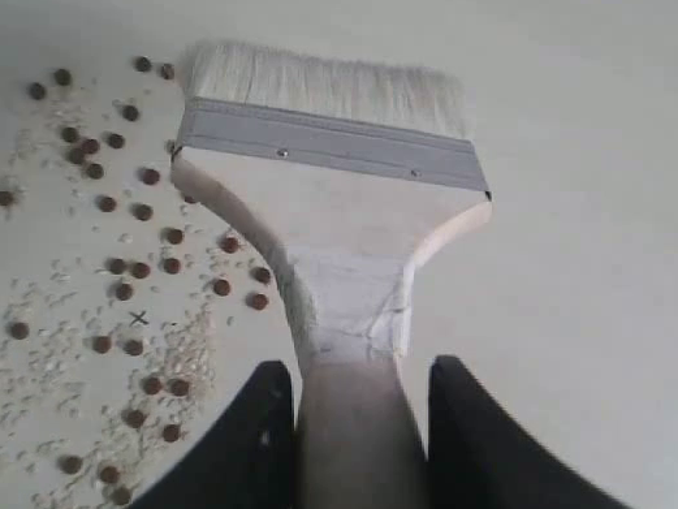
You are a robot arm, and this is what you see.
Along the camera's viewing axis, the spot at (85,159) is 32.3 cm out.
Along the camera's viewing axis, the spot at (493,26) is 36.8 cm out.
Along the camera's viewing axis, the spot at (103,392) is 30.1 cm out.
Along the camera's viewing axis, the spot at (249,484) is 8.0 cm out.
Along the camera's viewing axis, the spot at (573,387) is 33.0 cm out.
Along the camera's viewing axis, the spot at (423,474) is 9.4 cm out.
